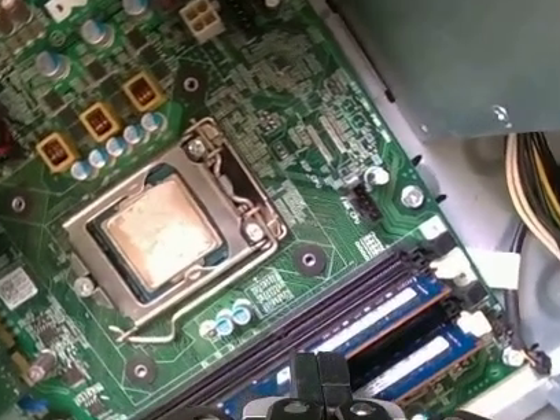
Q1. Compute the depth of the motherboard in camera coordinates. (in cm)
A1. About 18.9 centimetres.

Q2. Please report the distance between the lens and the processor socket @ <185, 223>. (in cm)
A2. 19.1 centimetres from the camera.

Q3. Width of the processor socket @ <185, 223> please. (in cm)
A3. 4.7 centimetres

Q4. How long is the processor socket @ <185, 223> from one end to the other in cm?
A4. Somewhere around 6.7 centimetres.

